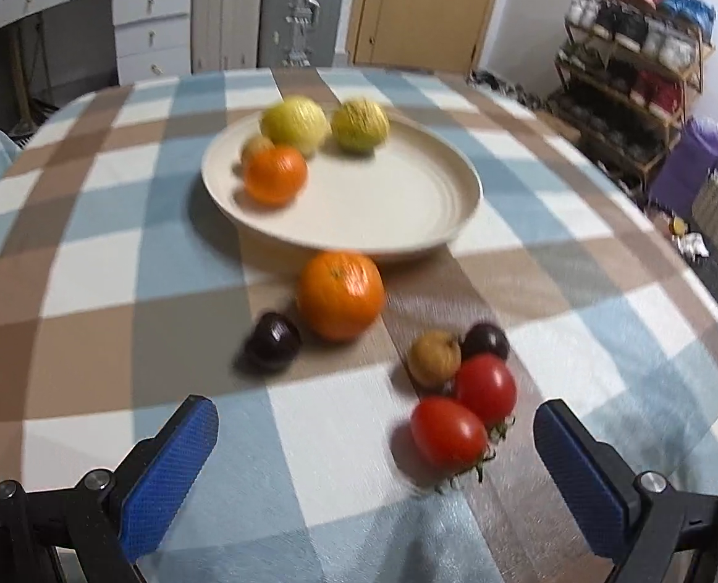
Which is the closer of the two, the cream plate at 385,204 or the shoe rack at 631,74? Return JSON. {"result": "cream plate"}
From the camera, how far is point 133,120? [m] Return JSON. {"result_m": 0.331}
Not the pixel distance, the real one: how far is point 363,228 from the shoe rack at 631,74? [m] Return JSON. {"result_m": 1.696}
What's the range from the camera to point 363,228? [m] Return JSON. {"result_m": 0.245}
